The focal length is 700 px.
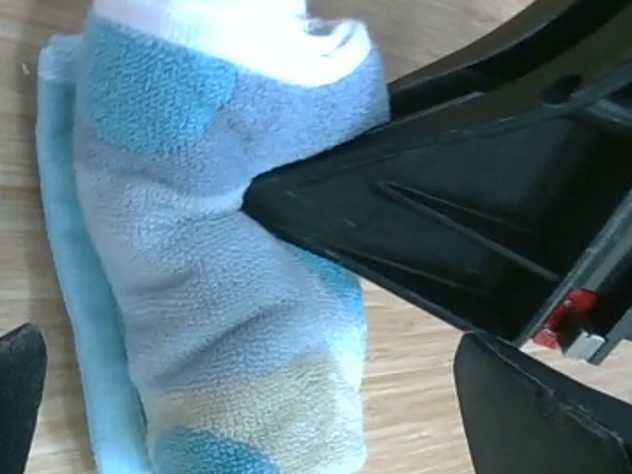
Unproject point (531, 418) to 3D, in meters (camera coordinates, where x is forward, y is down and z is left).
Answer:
(0.111, 0.029, -0.034)

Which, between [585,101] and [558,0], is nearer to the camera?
[585,101]

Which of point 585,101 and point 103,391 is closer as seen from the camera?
point 585,101

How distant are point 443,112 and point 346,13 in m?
0.079

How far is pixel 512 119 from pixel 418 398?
0.168 meters

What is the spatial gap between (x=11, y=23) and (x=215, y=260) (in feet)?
0.237

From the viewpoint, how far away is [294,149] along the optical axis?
15.9 cm

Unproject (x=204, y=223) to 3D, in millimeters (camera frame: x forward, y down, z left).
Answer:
(158, -3, 26)

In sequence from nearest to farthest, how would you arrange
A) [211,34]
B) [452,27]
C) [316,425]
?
[211,34], [316,425], [452,27]

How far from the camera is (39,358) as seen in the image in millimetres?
145

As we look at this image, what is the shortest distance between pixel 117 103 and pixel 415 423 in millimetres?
202

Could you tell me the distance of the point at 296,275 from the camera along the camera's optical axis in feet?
0.556

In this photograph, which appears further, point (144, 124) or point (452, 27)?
point (452, 27)

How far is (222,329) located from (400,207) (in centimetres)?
5.2

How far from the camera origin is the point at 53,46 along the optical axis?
15.6cm

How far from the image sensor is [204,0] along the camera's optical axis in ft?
0.443

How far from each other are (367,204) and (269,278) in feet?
0.098

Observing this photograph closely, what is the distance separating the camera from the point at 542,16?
0.176 m

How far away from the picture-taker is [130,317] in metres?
0.163

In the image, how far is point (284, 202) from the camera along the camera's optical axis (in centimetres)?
17.1

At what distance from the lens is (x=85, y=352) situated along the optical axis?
175mm

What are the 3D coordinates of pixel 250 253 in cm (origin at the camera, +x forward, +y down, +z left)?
(16.3, 0.4, 1.6)

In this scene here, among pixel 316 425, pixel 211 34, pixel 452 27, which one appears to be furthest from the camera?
pixel 452 27
